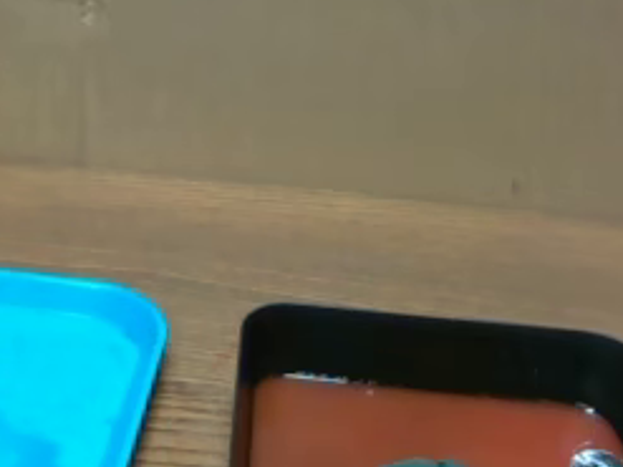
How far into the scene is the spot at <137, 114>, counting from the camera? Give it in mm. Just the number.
616
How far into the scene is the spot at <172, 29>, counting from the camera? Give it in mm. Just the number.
588
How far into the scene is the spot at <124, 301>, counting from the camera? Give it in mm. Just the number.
446
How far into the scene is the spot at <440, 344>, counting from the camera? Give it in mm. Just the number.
414
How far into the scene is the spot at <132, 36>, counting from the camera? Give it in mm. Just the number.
590
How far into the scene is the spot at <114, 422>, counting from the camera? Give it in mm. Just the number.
372
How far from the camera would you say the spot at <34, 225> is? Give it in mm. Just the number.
536
